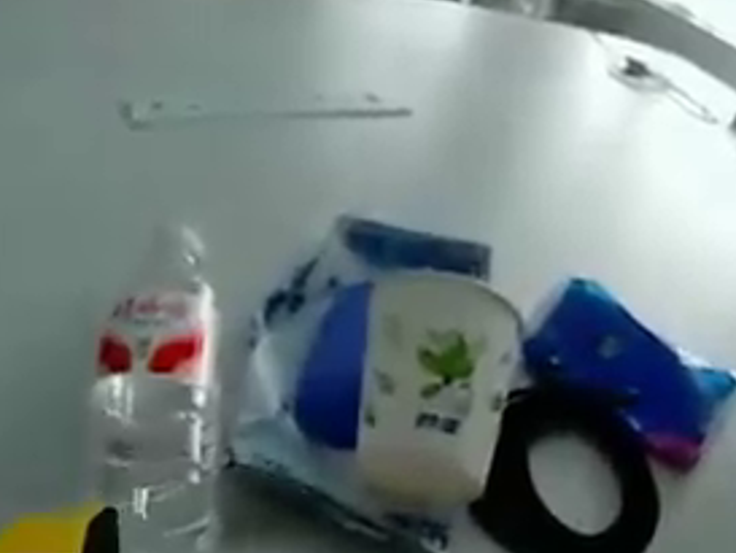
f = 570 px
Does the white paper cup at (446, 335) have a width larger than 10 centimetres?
no
